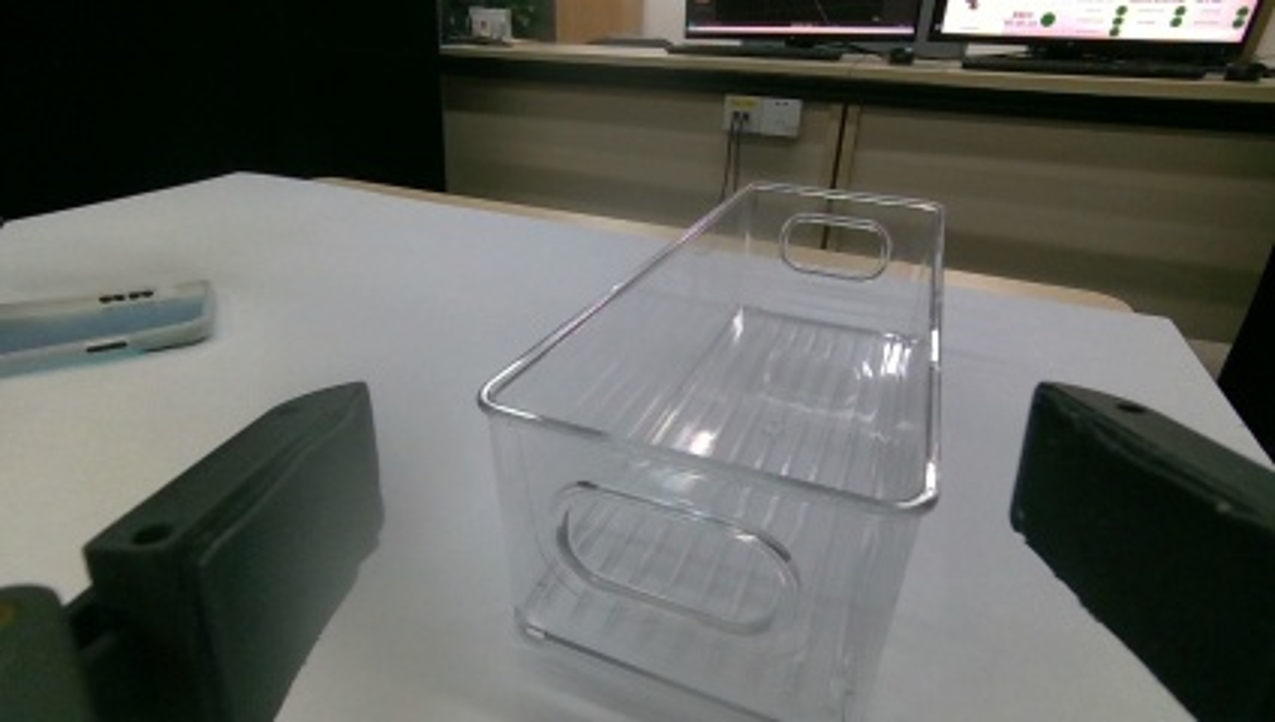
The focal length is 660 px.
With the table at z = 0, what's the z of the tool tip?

93 mm

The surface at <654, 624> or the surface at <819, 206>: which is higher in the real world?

The surface at <819, 206>

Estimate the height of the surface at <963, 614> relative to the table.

0 mm

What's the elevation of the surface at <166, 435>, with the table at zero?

0 mm

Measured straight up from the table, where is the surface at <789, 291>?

19 mm

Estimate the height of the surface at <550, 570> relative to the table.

26 mm

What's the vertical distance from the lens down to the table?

150 mm

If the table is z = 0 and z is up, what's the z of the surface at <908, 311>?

18 mm

